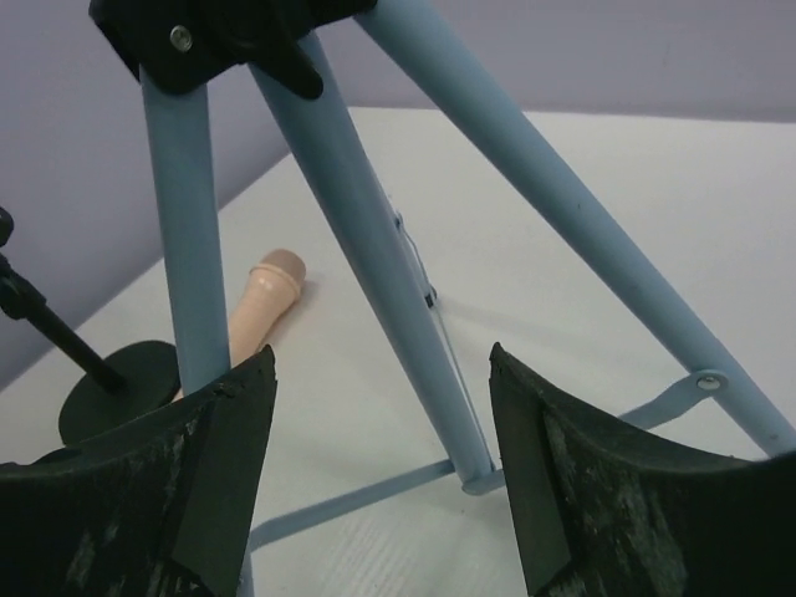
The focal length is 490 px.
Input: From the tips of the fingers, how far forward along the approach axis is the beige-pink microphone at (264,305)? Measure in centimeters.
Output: Around 19.1 centimeters.
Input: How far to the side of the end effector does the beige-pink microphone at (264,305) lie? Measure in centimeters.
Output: Left: 11.2 centimeters.
